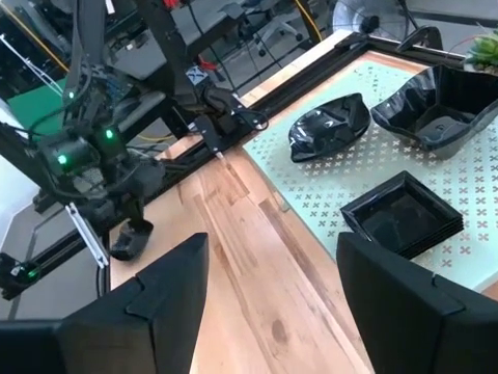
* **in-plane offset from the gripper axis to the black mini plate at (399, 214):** 0.107 m to the right and 0.054 m down
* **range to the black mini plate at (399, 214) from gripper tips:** 0.182 m
